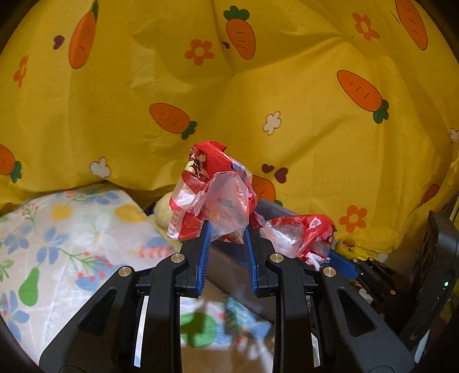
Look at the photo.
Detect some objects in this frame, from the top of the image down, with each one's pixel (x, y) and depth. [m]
- cream plush toy: [161, 217]; 0.427 m
- gray storage box: [227, 269]; 0.218 m

